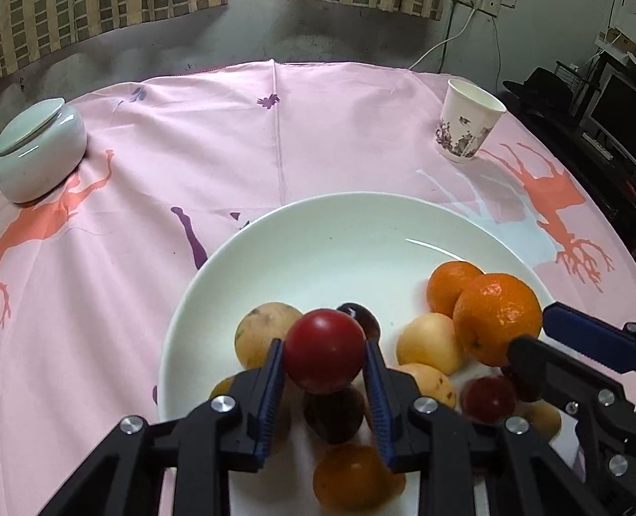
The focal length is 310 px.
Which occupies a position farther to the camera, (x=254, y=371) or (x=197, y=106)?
(x=197, y=106)

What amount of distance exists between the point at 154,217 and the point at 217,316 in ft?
0.401

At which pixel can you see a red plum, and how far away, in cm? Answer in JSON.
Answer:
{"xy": [324, 358], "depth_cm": 10.3}

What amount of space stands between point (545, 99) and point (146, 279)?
4.173 ft

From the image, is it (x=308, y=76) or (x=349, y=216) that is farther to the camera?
(x=308, y=76)

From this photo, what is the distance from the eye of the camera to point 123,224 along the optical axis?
227mm

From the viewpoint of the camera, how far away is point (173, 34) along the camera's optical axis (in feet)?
2.203

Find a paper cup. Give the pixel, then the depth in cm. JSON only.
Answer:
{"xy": [469, 120], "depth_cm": 27.7}

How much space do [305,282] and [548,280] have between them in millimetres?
219

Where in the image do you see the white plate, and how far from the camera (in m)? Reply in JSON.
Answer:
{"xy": [323, 250], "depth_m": 0.208}

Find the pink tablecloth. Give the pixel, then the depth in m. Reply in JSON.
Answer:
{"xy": [222, 150], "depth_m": 0.294}

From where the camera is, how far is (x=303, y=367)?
104mm

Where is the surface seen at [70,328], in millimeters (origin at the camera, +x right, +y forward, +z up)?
(-178, 165, -48)

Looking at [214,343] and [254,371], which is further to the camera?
[214,343]

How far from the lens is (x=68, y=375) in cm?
14.5

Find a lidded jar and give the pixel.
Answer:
(39, 150)

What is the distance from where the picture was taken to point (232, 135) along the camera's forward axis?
31.0 cm

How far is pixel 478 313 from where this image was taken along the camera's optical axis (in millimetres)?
129

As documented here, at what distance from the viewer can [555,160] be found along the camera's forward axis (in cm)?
35.0

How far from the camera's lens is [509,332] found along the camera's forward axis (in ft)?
0.387

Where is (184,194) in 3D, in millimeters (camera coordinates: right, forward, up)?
(-116, 249, 56)

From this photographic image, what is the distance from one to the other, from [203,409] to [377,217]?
0.584 feet
